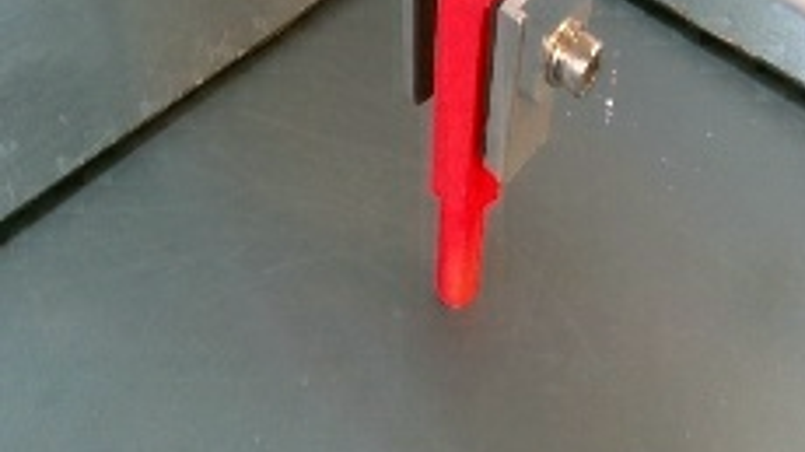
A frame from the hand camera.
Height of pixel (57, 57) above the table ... 3 cm
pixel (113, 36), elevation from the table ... 3 cm
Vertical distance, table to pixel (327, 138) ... 0 cm
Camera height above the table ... 17 cm
